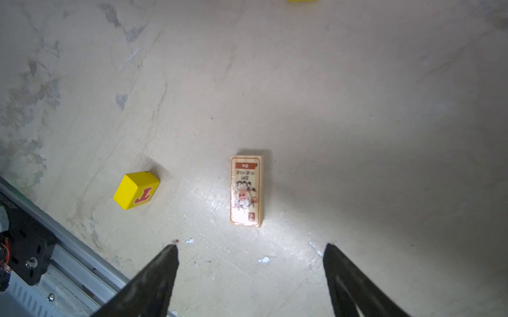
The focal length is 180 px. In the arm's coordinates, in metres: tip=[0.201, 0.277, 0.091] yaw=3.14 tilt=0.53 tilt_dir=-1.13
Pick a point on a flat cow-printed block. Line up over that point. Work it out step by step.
Flat cow-printed block: pixel (246, 191)
Spot straight below the gripper: (269, 212)
Gap right in the picture ≈ -0.019 m
Gap up in the picture ≈ 0.022 m
Picture right, in the arm's axes = (cos(yaw), sin(yaw)) = (cos(3.14), sin(3.14)) = (-1.000, 0.002)
Picture up, in the arm's axes = (-sin(yaw), cos(yaw)) = (-0.002, -1.000)
Move = gap right × picture right + gap up × picture up = -0.019 × (-1.000, 0.002) + 0.022 × (-0.002, -1.000) = (0.019, -0.022) m
Goal = tip + move = (0.201, 0.277) + (0.019, -0.022) = (0.220, 0.255) m
Length of the move = √(0.019² + (-0.022)²) = 0.029 m
Lined up before moving (within 0.02 m)? 0.029 ≥ 0.02, so no
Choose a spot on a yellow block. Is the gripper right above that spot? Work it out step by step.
Yellow block: pixel (136, 191)
Spot straight below the gripper: (269, 212)
Gap right in the picture ≈ -0.123 m
Gap up in the picture ≈ 0.021 m
Picture right, in the arm's axes = (cos(yaw), sin(yaw)) = (cos(3.14), sin(3.14)) = (-1.000, 0.002)
Picture up, in the arm's axes = (-sin(yaw), cos(yaw)) = (-0.002, -1.000)
Move = gap right × picture right + gap up × picture up = -0.123 × (-1.000, 0.002) + 0.021 × (-0.002, -1.000) = (0.123, -0.021) m
Goal = tip + move = (0.201, 0.277) + (0.123, -0.021) = (0.324, 0.256) m
Length of the move = √(0.123² + (-0.021)²) = 0.125 m
Lined up (within 0.02 m)? 0.125 ≥ 0.02, so no
